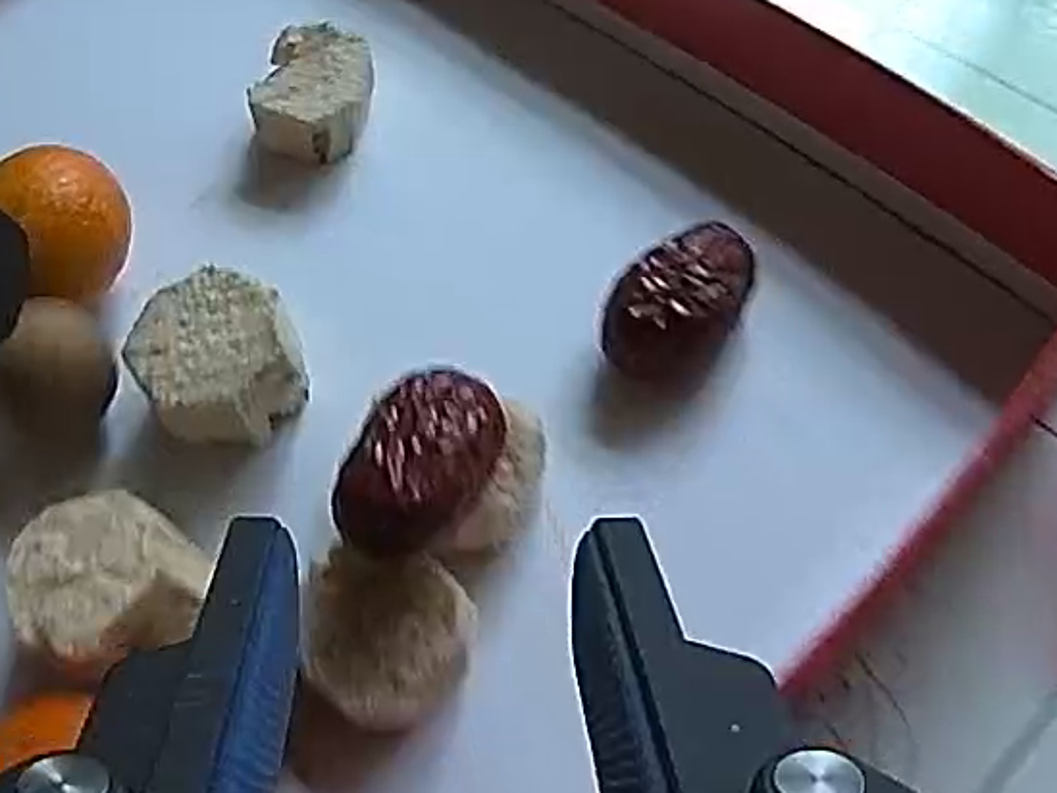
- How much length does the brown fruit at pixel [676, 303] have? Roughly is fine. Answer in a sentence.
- The longest visible dimension of the brown fruit at pixel [676, 303] is 3 centimeters.
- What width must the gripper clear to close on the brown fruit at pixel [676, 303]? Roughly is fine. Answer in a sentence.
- A grasp on the brown fruit at pixel [676, 303] requires a jaw opening of about 2 centimeters.
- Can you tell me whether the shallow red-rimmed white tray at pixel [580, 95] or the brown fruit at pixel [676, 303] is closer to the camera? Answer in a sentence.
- Looking at the shallow red-rimmed white tray at pixel [580, 95] and the brown fruit at pixel [676, 303], the camera sits closer to the brown fruit.
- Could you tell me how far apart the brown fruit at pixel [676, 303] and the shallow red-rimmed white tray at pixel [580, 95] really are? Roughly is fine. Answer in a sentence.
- Between the brown fruit at pixel [676, 303] and the shallow red-rimmed white tray at pixel [580, 95], the distance is 7 centimeters.
